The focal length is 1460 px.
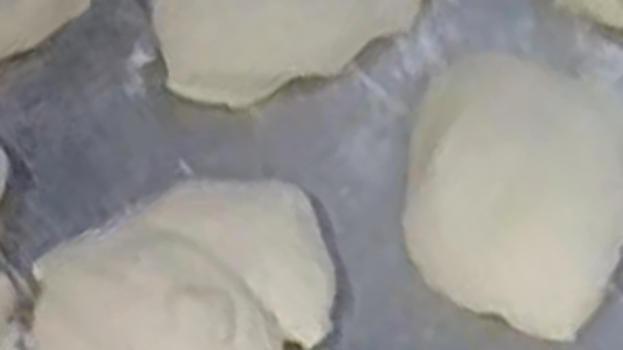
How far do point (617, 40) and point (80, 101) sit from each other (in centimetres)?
23.6

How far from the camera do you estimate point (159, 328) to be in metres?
0.549

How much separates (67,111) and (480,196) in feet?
0.600

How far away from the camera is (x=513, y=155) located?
1.926 feet

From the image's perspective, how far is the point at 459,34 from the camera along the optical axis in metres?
0.653

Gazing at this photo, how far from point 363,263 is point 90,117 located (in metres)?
0.140

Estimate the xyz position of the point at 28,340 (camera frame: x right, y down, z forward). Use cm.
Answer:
(-11.5, 6.7, 58.8)

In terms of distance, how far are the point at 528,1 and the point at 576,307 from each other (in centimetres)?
15.9

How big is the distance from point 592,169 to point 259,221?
0.133 metres

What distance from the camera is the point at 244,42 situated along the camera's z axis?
0.623 metres

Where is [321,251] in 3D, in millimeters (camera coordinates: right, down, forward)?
(4, 30, 583)

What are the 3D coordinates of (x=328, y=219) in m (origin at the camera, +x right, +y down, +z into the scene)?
(0.007, 0.018, 0.593)

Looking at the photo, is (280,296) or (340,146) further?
(340,146)

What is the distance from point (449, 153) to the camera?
0.591 m

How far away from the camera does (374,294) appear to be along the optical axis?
580 millimetres

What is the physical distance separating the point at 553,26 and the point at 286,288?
18.6cm

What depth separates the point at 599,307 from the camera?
1.904 feet

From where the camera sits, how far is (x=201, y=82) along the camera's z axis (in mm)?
624

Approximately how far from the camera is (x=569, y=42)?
65.7 cm
